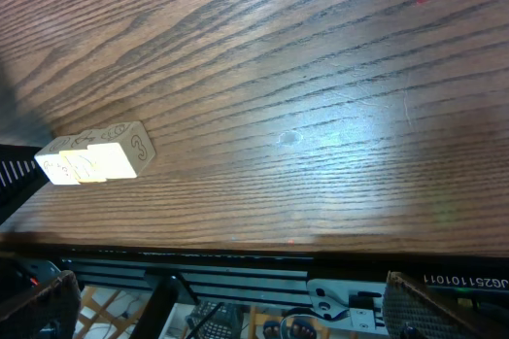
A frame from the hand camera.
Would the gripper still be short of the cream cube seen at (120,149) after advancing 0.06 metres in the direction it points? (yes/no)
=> Yes
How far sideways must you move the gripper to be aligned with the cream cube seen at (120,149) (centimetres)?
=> Around 7.3 centimetres to the left.
